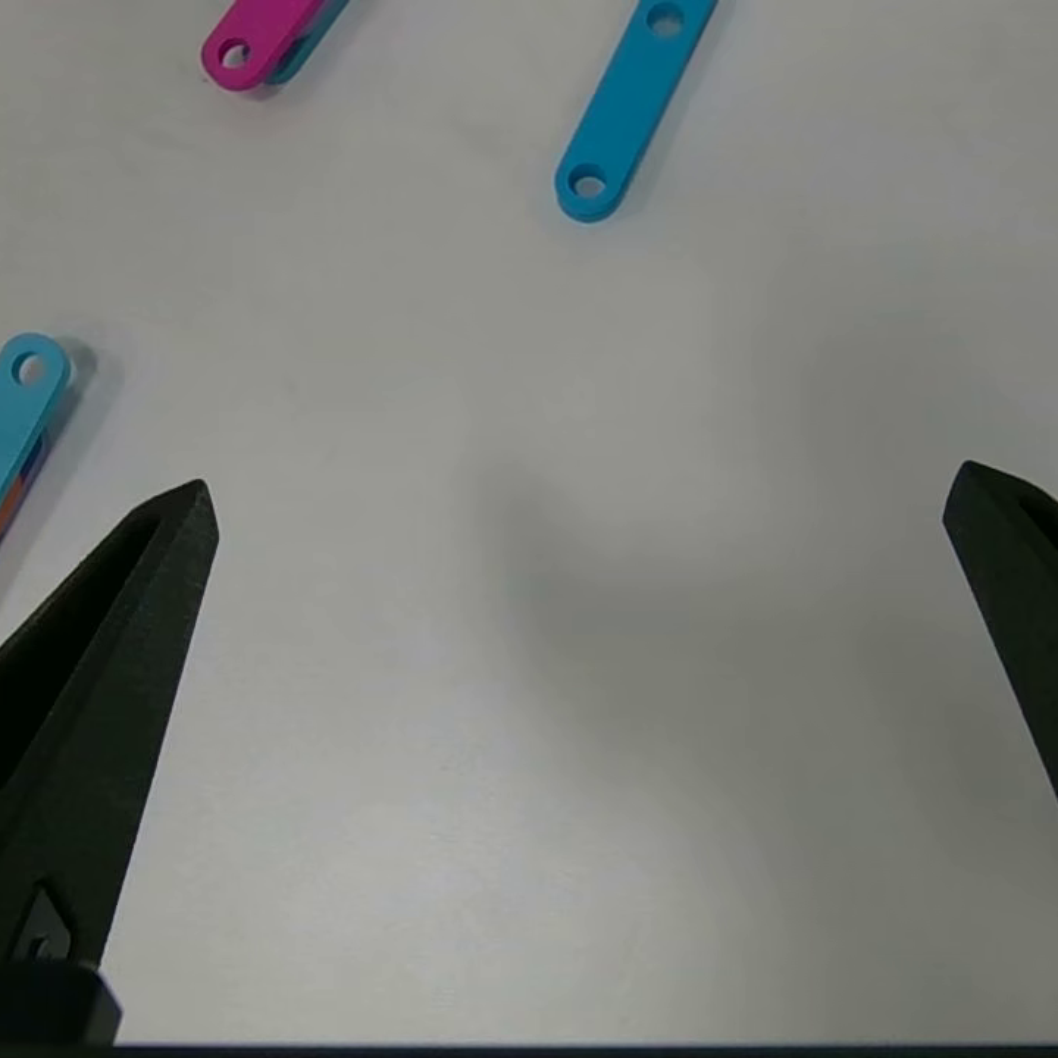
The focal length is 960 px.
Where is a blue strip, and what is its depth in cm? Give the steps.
Location: (601, 122)
Opposite edges: (598, 87), (662, 118)
Size in pixels = √((662 − 598)² + (118 − 87)²) = 71 px
Actual size ≈ 1.9 cm
Depth = focal length × actual size / size in pixels = 960 × 1.9 / 71 = 25.7 cm
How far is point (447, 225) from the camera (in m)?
0.258
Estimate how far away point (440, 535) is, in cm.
24.5
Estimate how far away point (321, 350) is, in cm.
25.7
